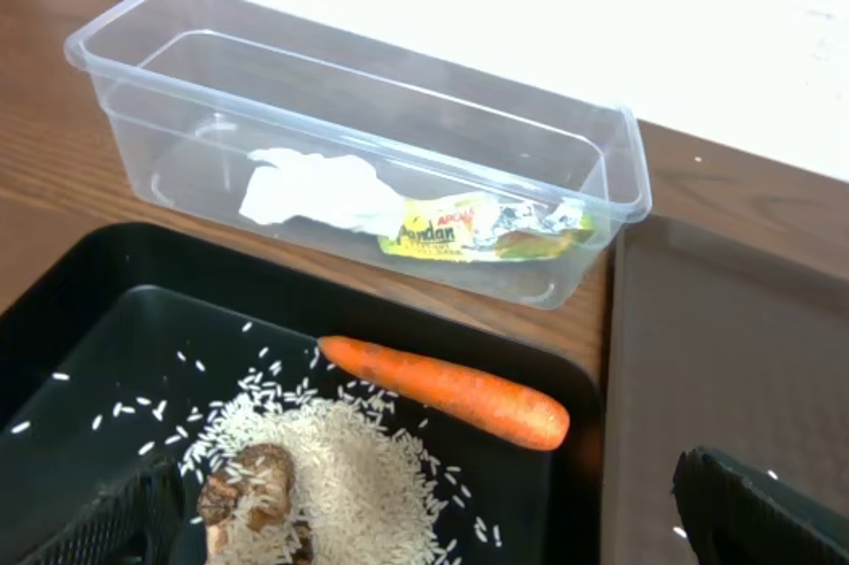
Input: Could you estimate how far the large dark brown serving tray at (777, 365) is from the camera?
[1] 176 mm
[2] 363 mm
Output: 2
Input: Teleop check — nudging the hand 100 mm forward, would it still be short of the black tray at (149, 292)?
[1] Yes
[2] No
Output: 1
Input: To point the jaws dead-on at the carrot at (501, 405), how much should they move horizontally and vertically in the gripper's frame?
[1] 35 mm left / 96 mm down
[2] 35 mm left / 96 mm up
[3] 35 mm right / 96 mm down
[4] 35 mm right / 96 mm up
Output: 3
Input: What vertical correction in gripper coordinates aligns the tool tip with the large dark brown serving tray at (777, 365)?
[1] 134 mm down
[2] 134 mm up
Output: 1
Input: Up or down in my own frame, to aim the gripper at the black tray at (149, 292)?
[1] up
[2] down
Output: 2
